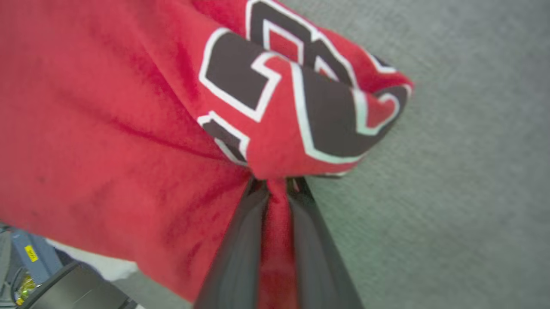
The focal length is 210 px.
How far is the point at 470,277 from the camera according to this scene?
108 mm

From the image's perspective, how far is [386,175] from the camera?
10.2cm

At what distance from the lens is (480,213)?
102 mm

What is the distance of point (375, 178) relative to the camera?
0.337 feet

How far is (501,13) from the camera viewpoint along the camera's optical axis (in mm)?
93

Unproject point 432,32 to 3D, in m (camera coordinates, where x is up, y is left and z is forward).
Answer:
(0.056, -0.074, 0.095)

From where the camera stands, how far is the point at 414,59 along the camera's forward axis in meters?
0.096

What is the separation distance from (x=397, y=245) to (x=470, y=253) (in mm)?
40

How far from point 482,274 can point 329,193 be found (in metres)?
0.096

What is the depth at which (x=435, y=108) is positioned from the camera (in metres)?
0.097

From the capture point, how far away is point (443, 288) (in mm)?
110

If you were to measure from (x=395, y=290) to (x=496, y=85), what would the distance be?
11.6 cm

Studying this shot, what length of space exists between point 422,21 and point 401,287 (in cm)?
13.5

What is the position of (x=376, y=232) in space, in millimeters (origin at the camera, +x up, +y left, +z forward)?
(-41, -53, 107)

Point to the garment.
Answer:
(129, 129)
